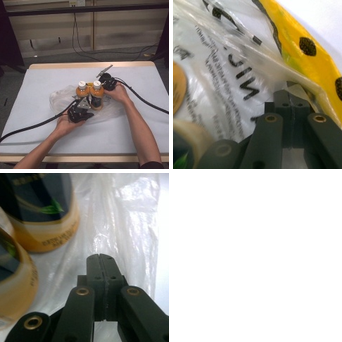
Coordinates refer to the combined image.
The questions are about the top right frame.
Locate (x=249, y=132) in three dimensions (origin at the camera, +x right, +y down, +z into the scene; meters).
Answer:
(-0.005, 0.030, 0.096)

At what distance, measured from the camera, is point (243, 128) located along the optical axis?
0.10 metres

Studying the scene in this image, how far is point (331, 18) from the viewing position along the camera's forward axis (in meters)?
0.13

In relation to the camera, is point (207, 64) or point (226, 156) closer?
point (226, 156)

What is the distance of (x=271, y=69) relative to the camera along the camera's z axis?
10.4cm

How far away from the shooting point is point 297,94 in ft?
0.29

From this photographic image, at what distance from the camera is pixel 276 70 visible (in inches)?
4.03

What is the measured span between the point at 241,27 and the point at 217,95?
0.06 meters

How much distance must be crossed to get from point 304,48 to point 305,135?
52 mm

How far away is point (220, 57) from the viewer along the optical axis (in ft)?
0.39

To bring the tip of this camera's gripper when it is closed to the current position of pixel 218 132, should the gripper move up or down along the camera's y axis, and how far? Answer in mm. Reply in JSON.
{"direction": "down", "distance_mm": 24}

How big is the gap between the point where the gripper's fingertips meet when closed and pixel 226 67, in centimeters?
4.6

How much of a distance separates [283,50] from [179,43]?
88 millimetres

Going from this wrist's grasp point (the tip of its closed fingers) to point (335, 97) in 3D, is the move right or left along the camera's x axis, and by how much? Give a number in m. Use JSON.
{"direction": "right", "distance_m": 0.026}

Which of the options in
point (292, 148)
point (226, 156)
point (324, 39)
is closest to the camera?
point (226, 156)

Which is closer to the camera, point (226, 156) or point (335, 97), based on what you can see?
point (226, 156)

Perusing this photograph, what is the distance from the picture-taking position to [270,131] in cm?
6.3

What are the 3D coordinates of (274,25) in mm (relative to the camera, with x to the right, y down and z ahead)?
(12, -43, 110)

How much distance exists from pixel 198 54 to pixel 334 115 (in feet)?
0.35

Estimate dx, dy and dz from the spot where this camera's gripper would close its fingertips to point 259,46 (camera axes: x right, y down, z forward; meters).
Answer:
(-0.018, -0.034, 0.002)

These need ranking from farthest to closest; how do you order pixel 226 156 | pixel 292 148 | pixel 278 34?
1. pixel 278 34
2. pixel 292 148
3. pixel 226 156

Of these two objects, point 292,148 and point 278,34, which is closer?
point 292,148

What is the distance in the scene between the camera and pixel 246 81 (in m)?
0.11

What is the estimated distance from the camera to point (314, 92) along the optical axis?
0.09m

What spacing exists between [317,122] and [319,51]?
0.04 metres

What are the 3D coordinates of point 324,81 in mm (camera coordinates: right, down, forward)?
(41, -2, 90)

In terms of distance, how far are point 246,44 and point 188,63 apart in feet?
0.16
